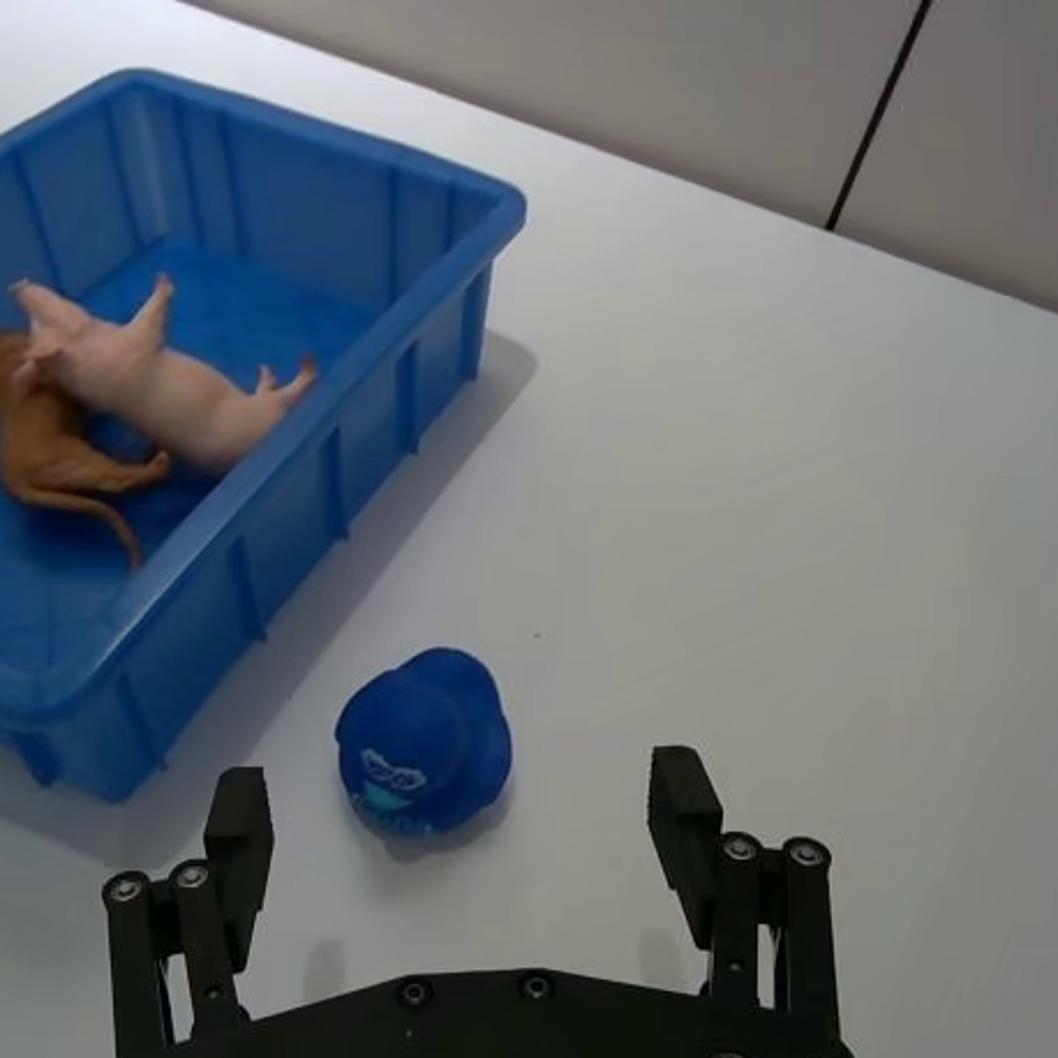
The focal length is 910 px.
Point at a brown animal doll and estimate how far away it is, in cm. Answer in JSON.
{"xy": [35, 426], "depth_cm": 28.1}
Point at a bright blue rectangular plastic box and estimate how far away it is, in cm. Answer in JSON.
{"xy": [458, 218], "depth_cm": 32.4}
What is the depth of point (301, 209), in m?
0.35
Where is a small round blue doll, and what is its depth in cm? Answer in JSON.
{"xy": [423, 742], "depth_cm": 22.1}
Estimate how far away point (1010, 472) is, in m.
0.34
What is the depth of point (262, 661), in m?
0.27
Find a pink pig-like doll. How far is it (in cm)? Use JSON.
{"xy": [158, 382], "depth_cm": 27.9}
